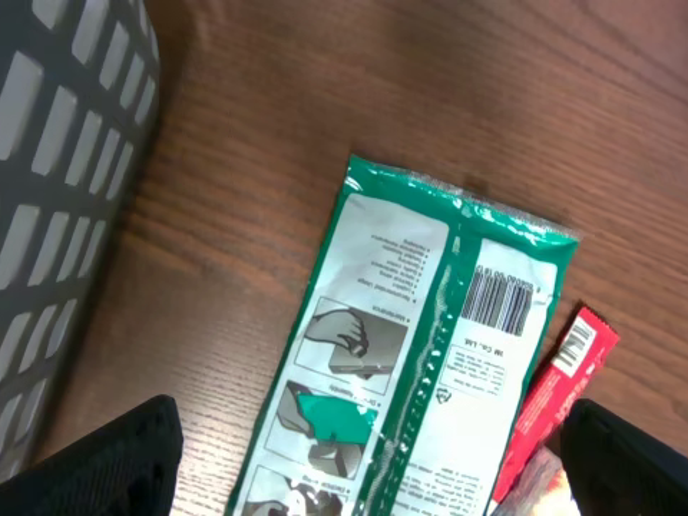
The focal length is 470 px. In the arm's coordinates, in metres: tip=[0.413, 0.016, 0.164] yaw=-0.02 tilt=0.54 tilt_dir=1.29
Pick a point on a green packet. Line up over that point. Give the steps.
Green packet: pixel (383, 429)
Going straight down, the gripper lands at: (321, 338)
Gap right in the picture ≈ 0.033 m
Gap up in the picture ≈ -0.048 m
Picture right, in the arm's axes = (cos(yaw), sin(yaw)) = (cos(-0.02), sin(-0.02)) = (1.000, -0.020)
Picture up, in the arm's axes = (-sin(yaw), cos(yaw)) = (0.020, 1.000)
Move = gap right × picture right + gap up × picture up = 0.033 × (1.000, -0.020) + (-0.048) × (0.020, 1.000) = (0.032, -0.049) m
New position = tip + move = (0.413, 0.016) + (0.032, -0.049) = (0.445, -0.033) m
Distance to move = √(0.032² + (-0.049)²) = 0.059 m
Lined up before the move (within 0.02 m)? 0.059 ≥ 0.02, so no
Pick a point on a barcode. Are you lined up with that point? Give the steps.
Barcode: pixel (498, 306)
Going straight down, the gripper lands at: (321, 338)
Gap right in the picture ≈ 0.097 m
Gap up in the picture ≈ 0.017 m
Picture right, in the arm's axes = (cos(yaw), sin(yaw)) = (cos(-0.02), sin(-0.02)) = (1.000, -0.020)
Picture up, in the arm's axes = (-sin(yaw), cos(yaw)) = (0.020, 1.000)
Move = gap right × picture right + gap up × picture up = 0.097 × (1.000, -0.020) + 0.017 × (0.020, 1.000) = (0.097, 0.015) m
New position = tip + move = (0.413, 0.016) + (0.097, 0.015) = (0.510, 0.031) m
Distance to move = √(0.097² + 0.015²) = 0.098 m
Lined up (within 0.02 m)? 0.098 ≥ 0.02, so no
